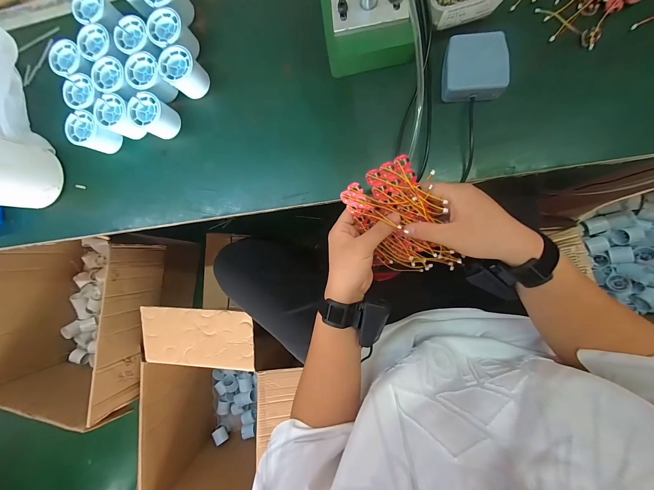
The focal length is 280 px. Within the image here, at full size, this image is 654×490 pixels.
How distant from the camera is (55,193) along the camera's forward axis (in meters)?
0.482

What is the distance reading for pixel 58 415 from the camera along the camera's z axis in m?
1.052

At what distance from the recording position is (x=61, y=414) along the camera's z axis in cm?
106.1

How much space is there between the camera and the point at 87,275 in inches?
43.53

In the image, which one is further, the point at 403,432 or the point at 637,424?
the point at 403,432

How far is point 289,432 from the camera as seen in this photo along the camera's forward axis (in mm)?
383

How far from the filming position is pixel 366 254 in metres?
0.358

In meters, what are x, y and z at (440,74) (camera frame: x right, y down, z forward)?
(0.166, -0.248, 0.399)

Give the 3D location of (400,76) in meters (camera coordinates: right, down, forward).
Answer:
(0.111, -0.251, 0.408)

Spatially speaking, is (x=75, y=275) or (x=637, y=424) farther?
(x=75, y=275)

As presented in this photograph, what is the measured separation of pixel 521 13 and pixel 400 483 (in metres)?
0.580

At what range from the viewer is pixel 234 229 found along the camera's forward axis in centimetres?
122.4

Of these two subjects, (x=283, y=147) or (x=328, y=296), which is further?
(x=283, y=147)

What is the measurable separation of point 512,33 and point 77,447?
8.660 ft

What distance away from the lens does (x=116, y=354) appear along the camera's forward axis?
0.873 m

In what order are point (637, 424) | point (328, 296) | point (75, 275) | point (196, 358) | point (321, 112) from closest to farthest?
point (637, 424) < point (328, 296) < point (321, 112) < point (196, 358) < point (75, 275)

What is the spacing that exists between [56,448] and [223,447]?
1.260 metres

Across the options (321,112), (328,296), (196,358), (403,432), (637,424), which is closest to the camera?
(637,424)

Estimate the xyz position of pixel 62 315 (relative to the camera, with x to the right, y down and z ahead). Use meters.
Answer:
(-1.039, 0.277, 1.085)

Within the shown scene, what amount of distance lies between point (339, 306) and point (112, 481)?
239.7 cm

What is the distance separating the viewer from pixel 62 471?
1595 millimetres

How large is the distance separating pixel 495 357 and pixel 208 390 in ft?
3.685

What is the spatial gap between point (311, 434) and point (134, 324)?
2.727 feet
